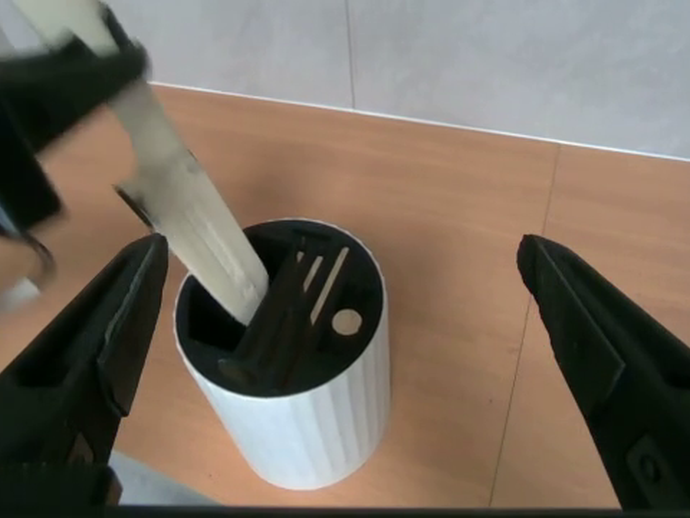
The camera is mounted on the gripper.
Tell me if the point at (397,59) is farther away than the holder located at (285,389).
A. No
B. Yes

B.

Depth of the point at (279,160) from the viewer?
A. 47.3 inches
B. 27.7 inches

B.

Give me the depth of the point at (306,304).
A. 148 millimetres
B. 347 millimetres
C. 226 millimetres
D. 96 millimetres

B.

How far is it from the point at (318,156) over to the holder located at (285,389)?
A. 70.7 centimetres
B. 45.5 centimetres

B.

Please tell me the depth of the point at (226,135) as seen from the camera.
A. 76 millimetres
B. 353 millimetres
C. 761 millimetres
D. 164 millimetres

C.

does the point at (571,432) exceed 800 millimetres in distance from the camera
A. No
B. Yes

A.

